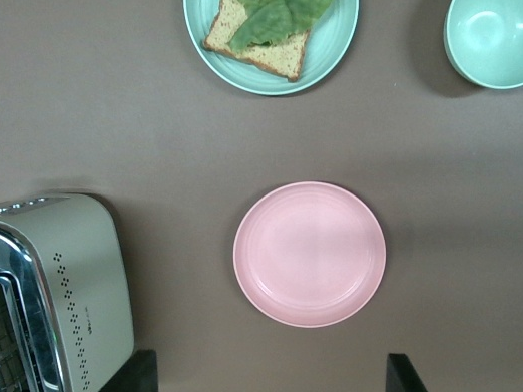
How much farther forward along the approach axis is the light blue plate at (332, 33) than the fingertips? 312 mm.
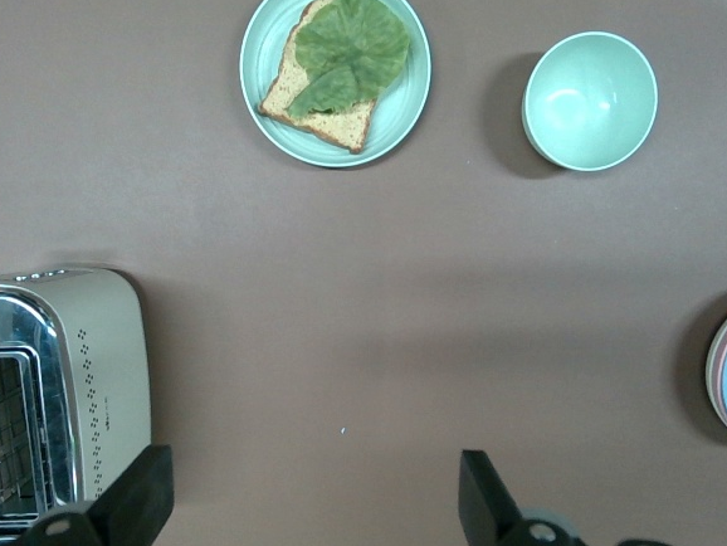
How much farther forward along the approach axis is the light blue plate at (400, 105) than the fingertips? 375 mm.
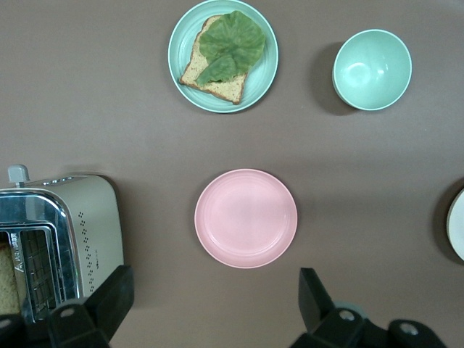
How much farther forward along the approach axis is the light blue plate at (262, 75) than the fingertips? 371 mm.
